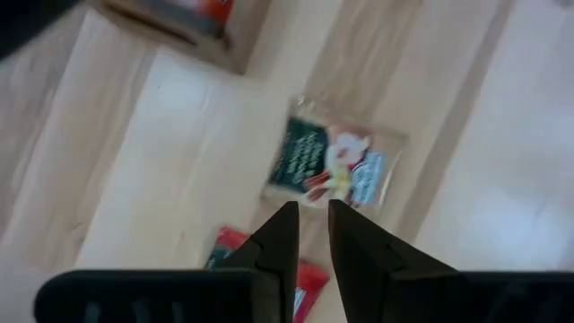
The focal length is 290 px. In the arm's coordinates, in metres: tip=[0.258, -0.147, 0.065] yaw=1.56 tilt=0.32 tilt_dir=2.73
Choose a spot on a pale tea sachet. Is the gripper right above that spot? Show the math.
Pale tea sachet: at (332, 166)
Going straight down, the gripper lands at: (291, 189)
Offset right in the image ≈ 0.026 m
Offset up in the image ≈ 0.013 m
Image right, in the arm's axes = (cos(yaw), sin(yaw)) = (cos(1.56), sin(1.56)) = (0.011, 1.000)
Image up, in the arm's axes = (-sin(yaw), cos(yaw)) = (-1.000, 0.011)
Move = offset right × image right + offset up × image up = 0.026 × (0.011, 1.000) + 0.013 × (-1.000, 0.011) = (-0.013, 0.026) m
New position = tip + move = (0.258, -0.147) + (-0.013, 0.026) = (0.245, -0.121) m
Length of the move = √((-0.013)² + 0.026²) = 0.029 m
Lined up (within 0.02 m)? 0.029 ≥ 0.02, so no
